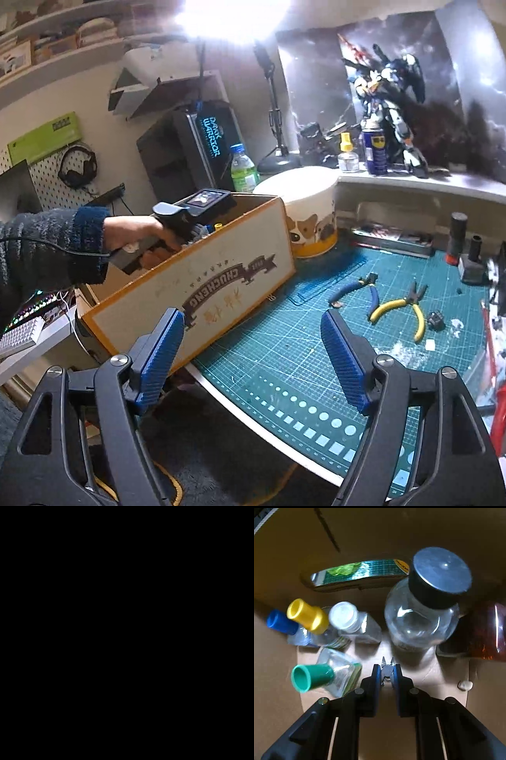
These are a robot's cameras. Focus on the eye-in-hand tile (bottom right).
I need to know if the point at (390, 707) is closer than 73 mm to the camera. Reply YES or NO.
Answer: NO
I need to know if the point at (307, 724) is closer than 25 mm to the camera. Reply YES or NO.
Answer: NO
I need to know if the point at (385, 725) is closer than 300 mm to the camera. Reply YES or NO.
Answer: YES
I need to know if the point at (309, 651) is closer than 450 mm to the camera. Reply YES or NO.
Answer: YES
